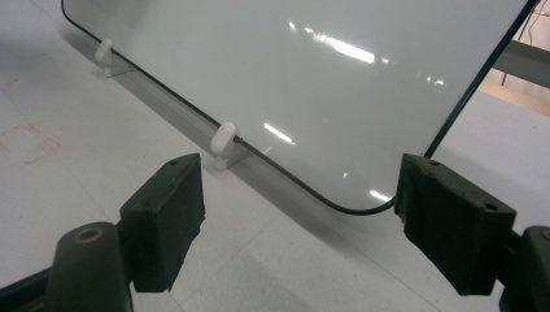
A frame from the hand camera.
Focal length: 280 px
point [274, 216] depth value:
185 mm
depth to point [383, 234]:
184 mm
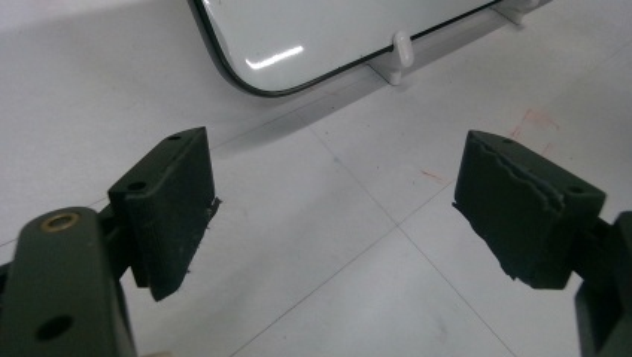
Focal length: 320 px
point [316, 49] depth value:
173 mm
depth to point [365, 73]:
228 mm
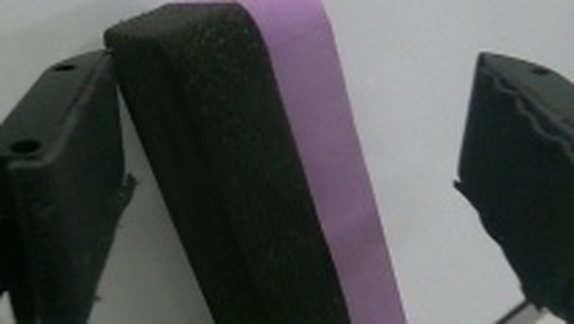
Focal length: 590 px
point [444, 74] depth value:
180 mm
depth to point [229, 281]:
127 mm
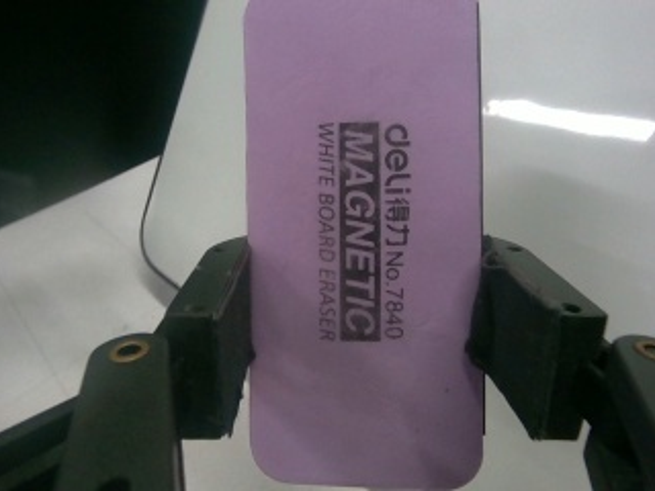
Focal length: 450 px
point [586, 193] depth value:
148 mm
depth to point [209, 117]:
291 mm
